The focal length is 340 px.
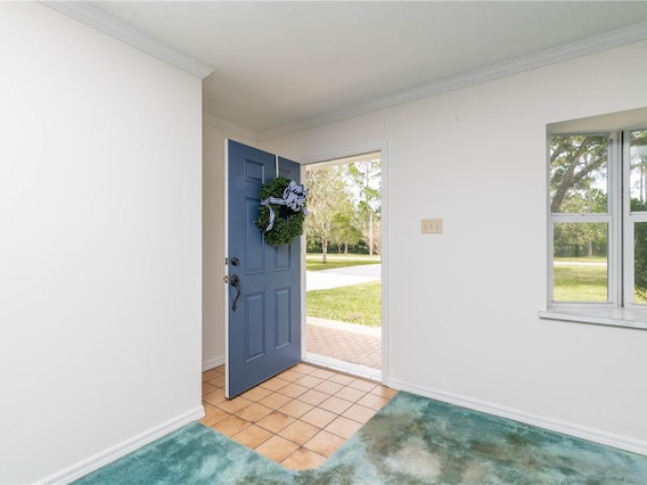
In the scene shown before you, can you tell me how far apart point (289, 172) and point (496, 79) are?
1.76m

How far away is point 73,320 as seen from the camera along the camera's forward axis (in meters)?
1.70

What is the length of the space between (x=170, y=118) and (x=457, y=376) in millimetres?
2639

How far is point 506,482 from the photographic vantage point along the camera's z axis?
1674 millimetres

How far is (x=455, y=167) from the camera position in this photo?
249cm

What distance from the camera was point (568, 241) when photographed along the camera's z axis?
2363 mm

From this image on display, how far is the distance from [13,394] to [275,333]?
70.3 inches

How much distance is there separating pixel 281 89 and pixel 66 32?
4.37ft

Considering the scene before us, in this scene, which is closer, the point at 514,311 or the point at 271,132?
the point at 514,311

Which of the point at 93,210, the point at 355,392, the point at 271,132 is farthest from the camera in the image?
the point at 271,132

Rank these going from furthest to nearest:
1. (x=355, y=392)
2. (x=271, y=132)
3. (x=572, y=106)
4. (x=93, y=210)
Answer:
(x=271, y=132) > (x=355, y=392) > (x=572, y=106) > (x=93, y=210)

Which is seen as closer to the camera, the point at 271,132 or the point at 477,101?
the point at 477,101

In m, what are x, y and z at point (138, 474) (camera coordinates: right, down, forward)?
(-0.94, 1.18, 1.73)

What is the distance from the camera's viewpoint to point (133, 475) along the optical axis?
172 centimetres

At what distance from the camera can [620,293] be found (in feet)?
7.36

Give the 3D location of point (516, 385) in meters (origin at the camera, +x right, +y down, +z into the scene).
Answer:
(1.28, 0.95, 2.25)

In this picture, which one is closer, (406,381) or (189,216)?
(189,216)

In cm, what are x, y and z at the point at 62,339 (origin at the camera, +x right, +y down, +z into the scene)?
(-128, 48, 166)

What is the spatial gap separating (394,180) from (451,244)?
683mm

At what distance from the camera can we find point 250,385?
274cm

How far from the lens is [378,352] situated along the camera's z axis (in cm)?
364

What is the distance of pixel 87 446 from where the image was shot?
68.8 inches

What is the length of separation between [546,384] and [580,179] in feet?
4.63
